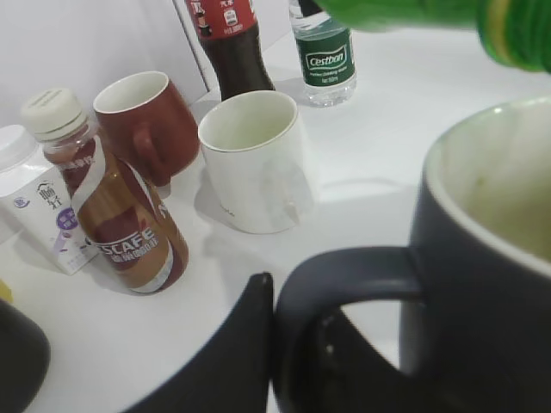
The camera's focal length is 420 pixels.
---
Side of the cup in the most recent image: left.
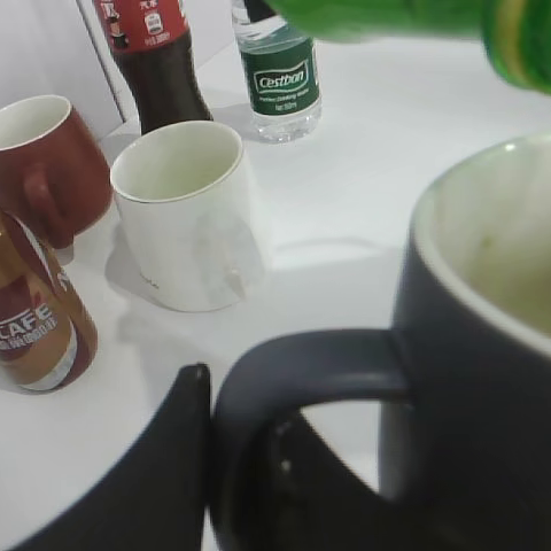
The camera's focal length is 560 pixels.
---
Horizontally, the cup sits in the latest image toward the left.
